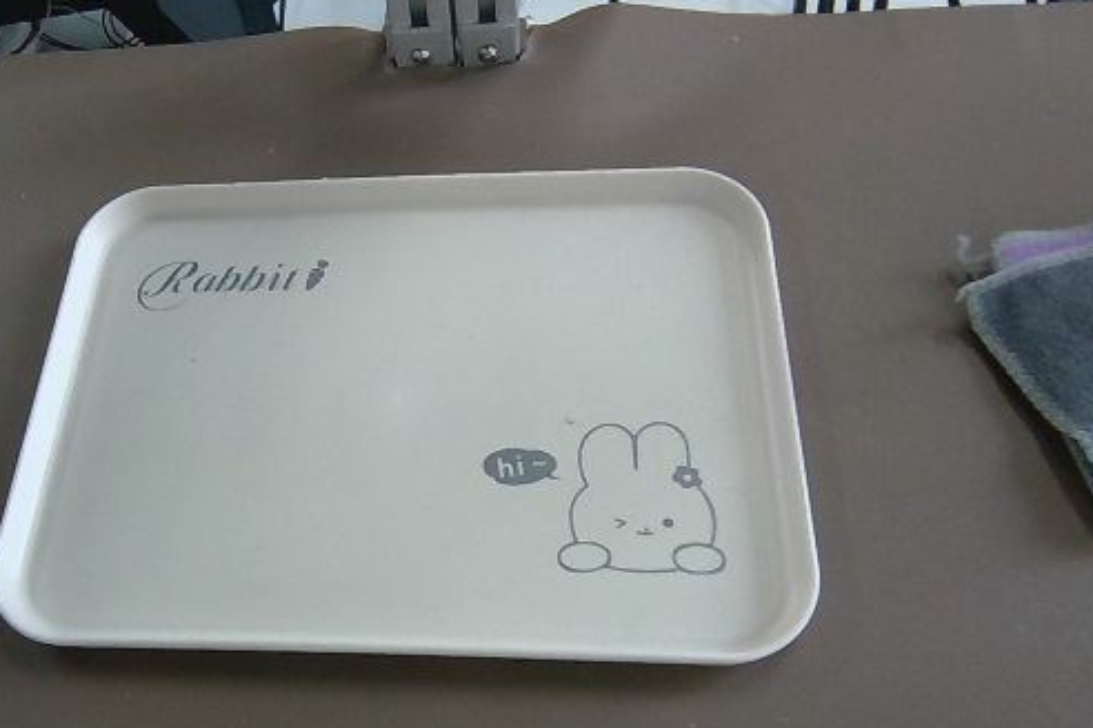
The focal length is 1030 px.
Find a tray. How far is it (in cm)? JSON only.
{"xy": [389, 416], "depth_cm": 42.3}
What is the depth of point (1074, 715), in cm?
33.6
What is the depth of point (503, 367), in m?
0.427
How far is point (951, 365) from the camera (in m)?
0.402
